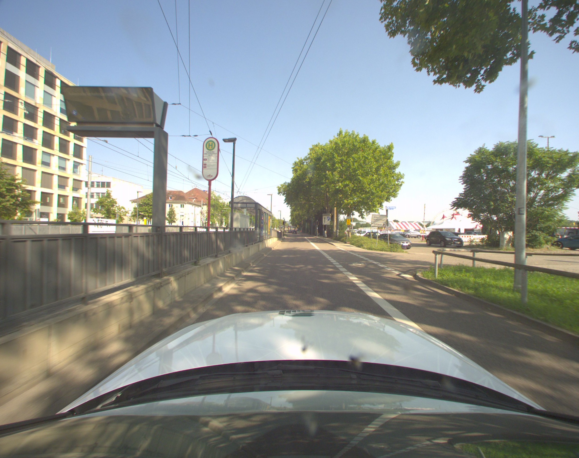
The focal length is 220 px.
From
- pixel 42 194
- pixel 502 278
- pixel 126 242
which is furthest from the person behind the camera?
pixel 42 194

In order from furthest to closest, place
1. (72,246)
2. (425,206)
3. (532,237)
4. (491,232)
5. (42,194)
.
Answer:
(42,194), (425,206), (491,232), (532,237), (72,246)

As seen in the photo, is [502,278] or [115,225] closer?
[502,278]

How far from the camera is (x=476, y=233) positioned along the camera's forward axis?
110 feet

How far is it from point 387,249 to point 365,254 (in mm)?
5254

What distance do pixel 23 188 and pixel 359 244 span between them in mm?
34809

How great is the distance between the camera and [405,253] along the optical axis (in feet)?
48.1

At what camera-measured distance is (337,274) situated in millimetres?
7144

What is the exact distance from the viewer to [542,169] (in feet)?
56.2

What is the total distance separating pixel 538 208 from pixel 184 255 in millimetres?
24329

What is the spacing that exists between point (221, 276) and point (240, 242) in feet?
12.5

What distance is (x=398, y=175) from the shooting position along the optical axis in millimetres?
25485

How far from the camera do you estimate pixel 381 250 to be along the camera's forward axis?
17.2 meters

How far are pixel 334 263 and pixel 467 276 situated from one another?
4.42 meters

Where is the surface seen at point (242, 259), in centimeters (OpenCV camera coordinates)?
(-224, 139, 959)

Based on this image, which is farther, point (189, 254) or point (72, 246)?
point (72, 246)

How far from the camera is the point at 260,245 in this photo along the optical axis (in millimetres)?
14460

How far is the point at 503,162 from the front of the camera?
17275mm

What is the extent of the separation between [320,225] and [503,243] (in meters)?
35.0

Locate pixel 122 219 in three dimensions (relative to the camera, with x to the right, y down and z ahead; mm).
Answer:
(-28287, -1425, 35927)

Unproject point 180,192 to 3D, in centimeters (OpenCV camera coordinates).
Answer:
(-4147, -1275, 7975)

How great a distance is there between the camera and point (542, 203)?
17602 millimetres

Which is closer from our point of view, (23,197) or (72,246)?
(72,246)
